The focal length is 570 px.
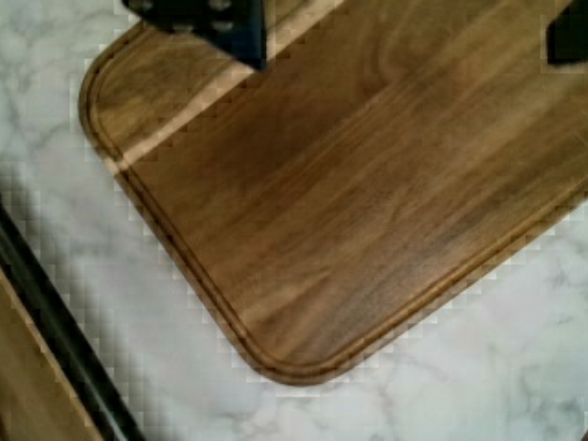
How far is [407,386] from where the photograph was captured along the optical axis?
0.42 meters

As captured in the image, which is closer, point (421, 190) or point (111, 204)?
point (421, 190)

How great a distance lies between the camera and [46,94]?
0.47 metres

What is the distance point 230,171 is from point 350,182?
9.1 centimetres

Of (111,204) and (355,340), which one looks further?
(111,204)

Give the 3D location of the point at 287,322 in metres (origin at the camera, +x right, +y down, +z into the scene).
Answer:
(-0.005, 0.074, 0.413)

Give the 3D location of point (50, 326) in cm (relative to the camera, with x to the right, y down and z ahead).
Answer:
(-15.0, 6.5, 35.2)

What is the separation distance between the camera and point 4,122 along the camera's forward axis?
18.48 inches

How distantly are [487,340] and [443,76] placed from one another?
0.647 ft

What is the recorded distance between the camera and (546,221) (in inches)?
15.96

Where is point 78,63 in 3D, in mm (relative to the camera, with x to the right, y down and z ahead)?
(-179, -130, 469)

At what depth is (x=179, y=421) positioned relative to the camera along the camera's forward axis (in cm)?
42.8

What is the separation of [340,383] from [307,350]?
0.125 ft

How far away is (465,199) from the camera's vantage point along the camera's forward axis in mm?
411

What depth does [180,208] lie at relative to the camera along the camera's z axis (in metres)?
0.43

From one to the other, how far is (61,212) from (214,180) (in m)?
0.13

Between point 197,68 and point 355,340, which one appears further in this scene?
point 197,68

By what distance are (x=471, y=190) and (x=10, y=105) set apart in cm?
37.6

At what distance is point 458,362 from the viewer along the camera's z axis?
0.41 m

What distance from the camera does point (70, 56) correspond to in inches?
18.53

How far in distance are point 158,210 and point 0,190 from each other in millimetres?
140
